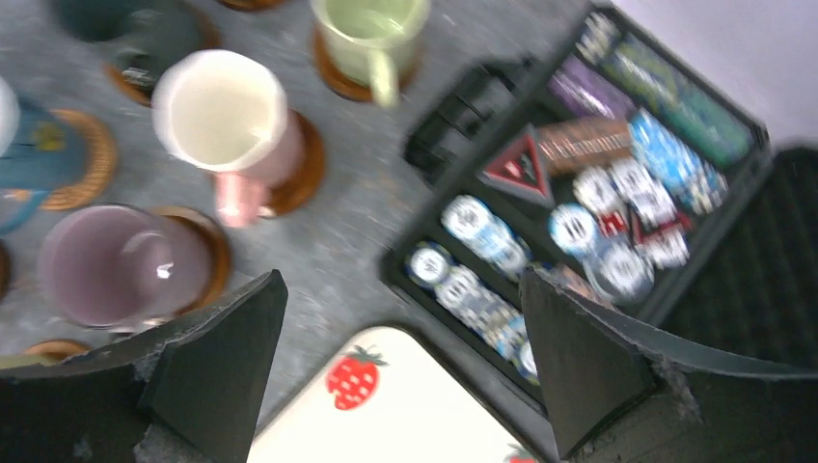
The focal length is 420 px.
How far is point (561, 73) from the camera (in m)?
0.370
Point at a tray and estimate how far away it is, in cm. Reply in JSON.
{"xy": [537, 110], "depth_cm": 36.9}
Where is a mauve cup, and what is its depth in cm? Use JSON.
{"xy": [123, 265], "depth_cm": 35.5}
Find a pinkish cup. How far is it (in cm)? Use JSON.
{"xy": [226, 122], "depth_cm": 29.3}
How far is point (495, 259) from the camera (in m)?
0.359
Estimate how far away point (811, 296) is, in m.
0.305
